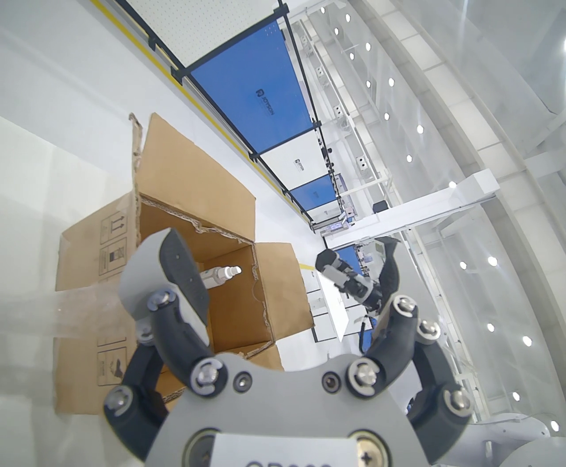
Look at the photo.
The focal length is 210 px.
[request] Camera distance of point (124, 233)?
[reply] 0.238 metres.
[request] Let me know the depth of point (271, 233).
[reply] 3.017 metres.
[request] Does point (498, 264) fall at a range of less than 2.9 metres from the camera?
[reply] No.
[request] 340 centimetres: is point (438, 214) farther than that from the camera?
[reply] Yes.
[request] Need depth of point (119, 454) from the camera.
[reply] 0.256 metres.
